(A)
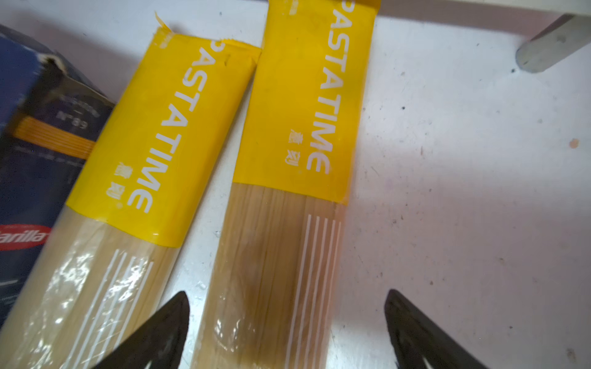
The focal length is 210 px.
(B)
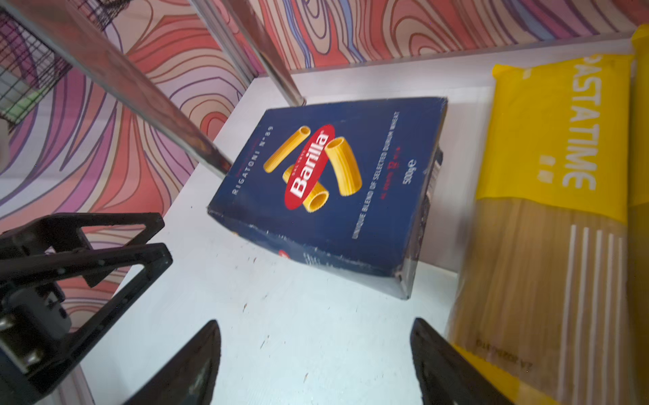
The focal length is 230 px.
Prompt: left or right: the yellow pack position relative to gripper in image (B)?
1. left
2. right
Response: 2. right

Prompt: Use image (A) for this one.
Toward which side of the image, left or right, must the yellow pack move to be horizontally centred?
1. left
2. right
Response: 2. right

